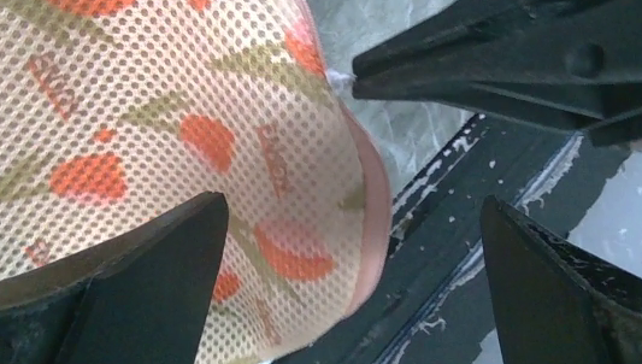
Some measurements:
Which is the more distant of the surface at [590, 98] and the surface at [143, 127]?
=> surface at [143, 127]
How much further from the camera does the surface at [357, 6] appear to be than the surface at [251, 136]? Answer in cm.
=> 8.4
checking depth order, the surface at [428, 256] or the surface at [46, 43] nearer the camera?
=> surface at [46, 43]
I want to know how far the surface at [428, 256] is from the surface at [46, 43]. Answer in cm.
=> 21.0
